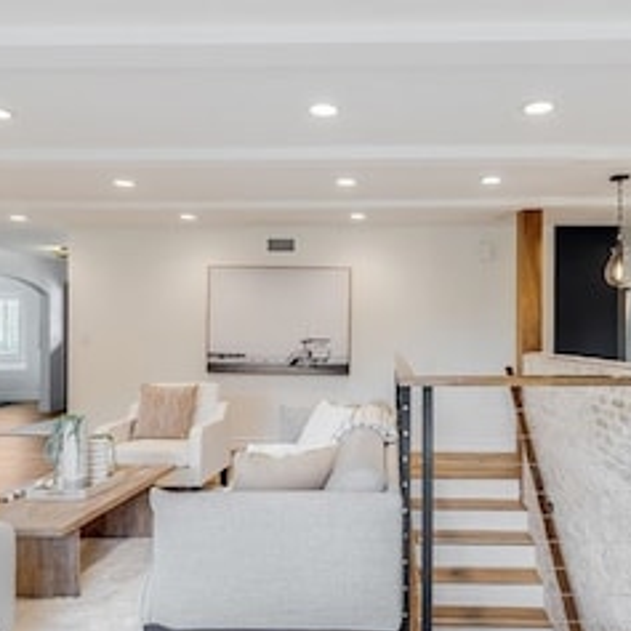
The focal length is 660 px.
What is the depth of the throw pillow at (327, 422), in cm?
415.2
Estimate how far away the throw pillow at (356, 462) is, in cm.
267.2
